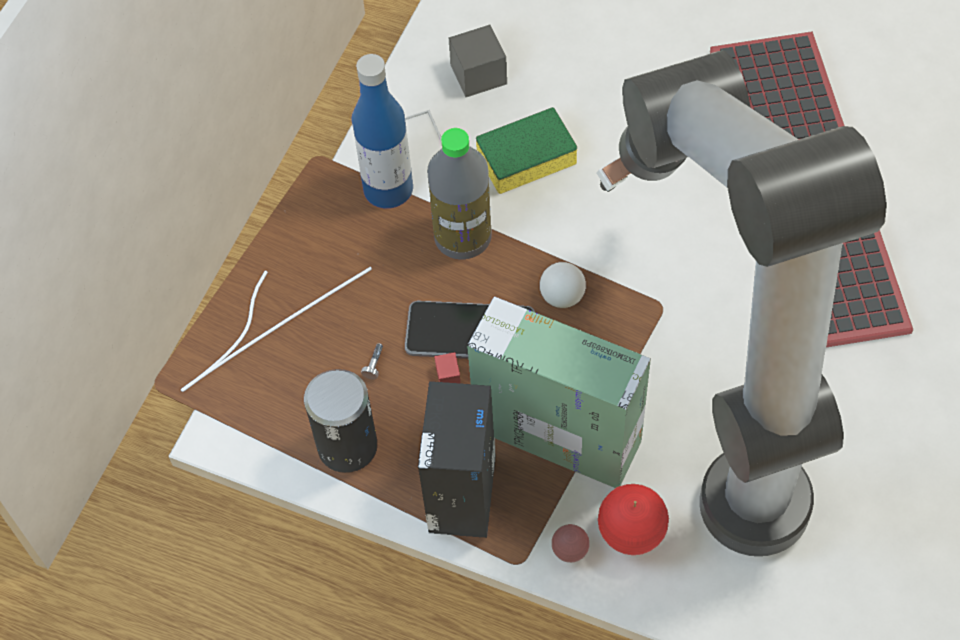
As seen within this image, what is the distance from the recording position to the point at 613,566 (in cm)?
173.9

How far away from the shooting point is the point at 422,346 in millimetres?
1866

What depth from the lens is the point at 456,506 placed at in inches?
66.61

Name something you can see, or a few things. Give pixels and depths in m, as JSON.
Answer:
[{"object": "block", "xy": [447, 368], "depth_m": 1.835}, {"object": "bolt", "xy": [371, 369], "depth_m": 1.842}]

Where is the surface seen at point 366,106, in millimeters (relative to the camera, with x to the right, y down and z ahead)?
(-124, -234, 1826)

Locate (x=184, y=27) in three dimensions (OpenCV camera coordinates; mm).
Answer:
(-405, -400, 2280)

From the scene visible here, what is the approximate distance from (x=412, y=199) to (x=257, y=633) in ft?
2.451

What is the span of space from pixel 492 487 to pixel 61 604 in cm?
90.2

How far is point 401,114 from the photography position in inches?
73.09

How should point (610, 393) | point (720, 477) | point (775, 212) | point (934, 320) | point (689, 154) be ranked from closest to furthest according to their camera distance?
point (775, 212) → point (689, 154) → point (610, 393) → point (720, 477) → point (934, 320)

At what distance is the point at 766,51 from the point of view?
2.054 meters

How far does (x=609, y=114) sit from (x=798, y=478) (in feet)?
1.759

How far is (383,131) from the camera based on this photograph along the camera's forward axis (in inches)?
72.65

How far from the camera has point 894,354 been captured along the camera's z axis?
72.94 inches

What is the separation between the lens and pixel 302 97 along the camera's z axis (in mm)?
2779

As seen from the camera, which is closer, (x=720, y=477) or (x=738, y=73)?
(x=738, y=73)

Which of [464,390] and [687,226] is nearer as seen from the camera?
[464,390]

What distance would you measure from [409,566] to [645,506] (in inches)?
30.75
